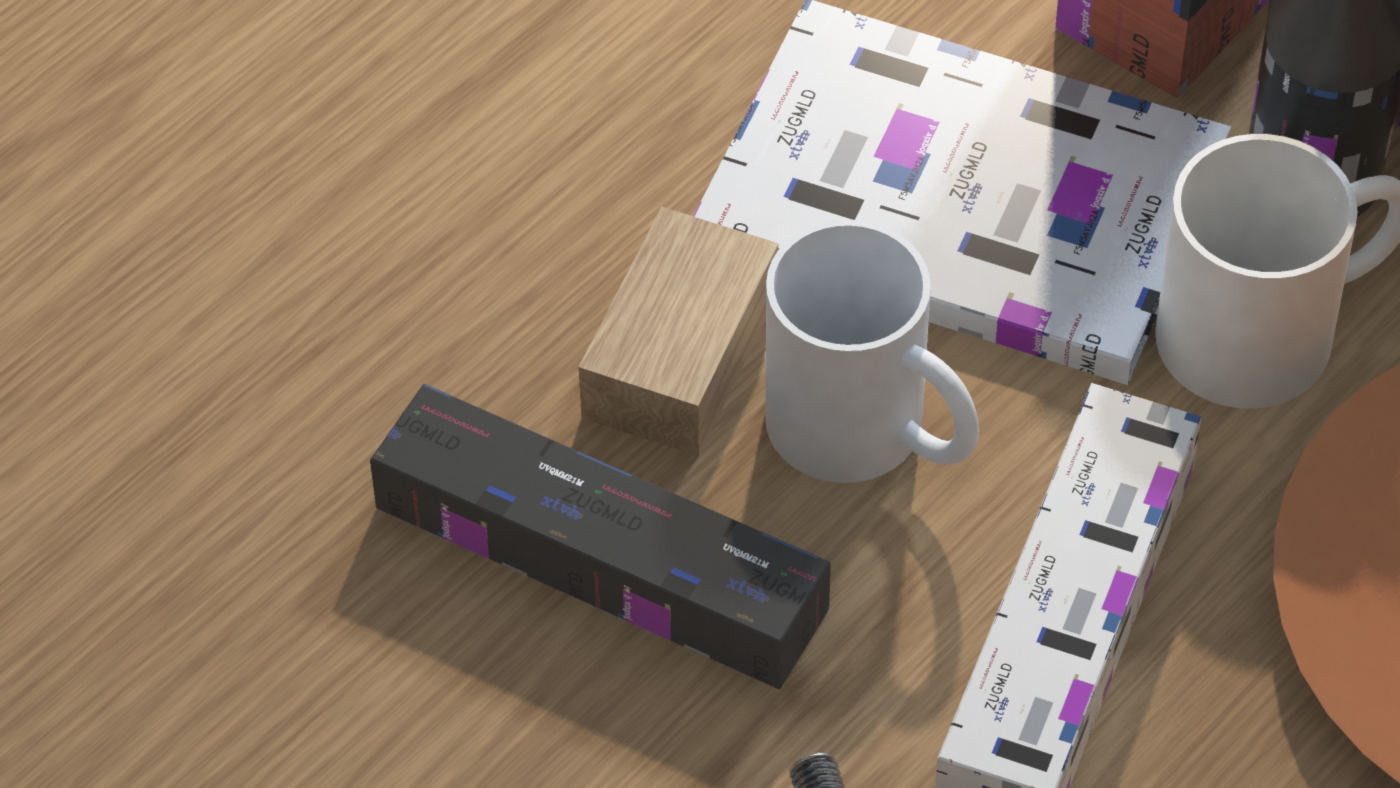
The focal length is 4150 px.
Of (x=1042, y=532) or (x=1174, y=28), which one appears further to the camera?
(x=1174, y=28)

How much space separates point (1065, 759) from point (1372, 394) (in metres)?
0.23

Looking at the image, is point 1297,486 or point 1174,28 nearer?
point 1297,486

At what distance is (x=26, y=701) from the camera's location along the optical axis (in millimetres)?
1682

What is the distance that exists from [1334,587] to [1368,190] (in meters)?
0.17

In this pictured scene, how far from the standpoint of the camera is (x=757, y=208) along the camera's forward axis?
1.80 metres

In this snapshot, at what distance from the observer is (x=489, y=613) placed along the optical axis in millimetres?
1705

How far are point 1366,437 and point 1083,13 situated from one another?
0.833ft

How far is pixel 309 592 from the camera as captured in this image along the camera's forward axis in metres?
1.71

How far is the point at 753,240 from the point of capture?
177.0 centimetres

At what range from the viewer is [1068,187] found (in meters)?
1.81

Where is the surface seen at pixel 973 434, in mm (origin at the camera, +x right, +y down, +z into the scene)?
(111, 16, 1688)

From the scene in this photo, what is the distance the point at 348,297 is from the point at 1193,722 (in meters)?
0.41

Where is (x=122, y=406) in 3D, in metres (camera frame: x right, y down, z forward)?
(-0.246, 0.005, 1.767)

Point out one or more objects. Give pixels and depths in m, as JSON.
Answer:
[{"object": "book", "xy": [970, 180], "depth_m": 1.813}]

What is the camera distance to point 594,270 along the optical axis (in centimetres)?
180.8

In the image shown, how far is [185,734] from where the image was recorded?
167.3 centimetres
